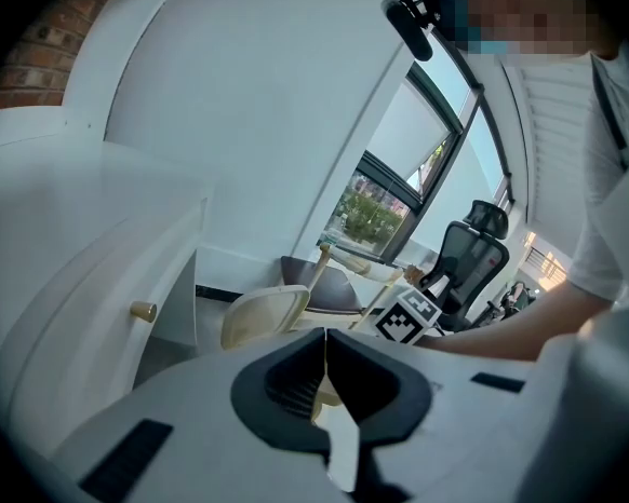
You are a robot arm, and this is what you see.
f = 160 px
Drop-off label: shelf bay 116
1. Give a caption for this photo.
A gripper's view of a bright room with chairs near a window and a person at the right.
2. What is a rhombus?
It is a four-sided shape whose sides are all the same length.
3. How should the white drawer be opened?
Grip its round knob and pull gently straight outward.
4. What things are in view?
Chairs, a window, a person, white furniture, a gripper
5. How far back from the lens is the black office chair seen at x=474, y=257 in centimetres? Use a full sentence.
Relative to the camera, the black office chair seen at x=474, y=257 sits at a depth of 75 cm.
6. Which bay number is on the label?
Bay 116
